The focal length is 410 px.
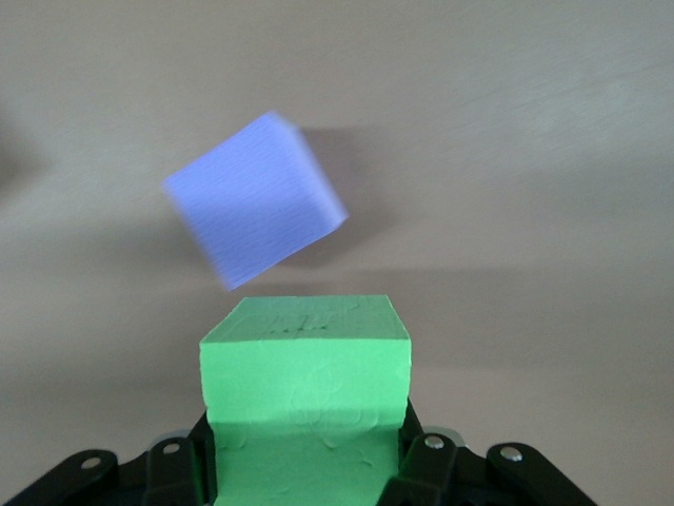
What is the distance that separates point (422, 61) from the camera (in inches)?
8.67

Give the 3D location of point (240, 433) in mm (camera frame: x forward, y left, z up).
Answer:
(118, 29, -52)

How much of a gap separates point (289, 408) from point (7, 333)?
27.1 cm

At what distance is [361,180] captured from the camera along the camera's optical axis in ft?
0.775

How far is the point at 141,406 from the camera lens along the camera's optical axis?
28.0 centimetres

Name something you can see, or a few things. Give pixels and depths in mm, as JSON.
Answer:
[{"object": "green block", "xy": [305, 370], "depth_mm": 115}, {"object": "purple block", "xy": [256, 213], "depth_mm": 185}]

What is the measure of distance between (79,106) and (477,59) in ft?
0.765

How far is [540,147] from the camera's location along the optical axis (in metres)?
0.223

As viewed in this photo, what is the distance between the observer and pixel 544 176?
0.740 ft

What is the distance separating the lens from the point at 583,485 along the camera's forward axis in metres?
0.260

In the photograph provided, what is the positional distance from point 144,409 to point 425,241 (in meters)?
0.222

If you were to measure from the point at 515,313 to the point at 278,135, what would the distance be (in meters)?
0.171

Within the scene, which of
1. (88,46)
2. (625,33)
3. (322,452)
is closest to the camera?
(322,452)

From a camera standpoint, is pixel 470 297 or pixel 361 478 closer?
pixel 361 478

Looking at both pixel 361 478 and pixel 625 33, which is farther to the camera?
pixel 625 33

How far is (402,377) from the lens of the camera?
0.380 ft

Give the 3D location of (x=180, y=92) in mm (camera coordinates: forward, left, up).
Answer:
(236, 93, 95)

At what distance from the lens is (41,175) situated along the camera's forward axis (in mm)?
255
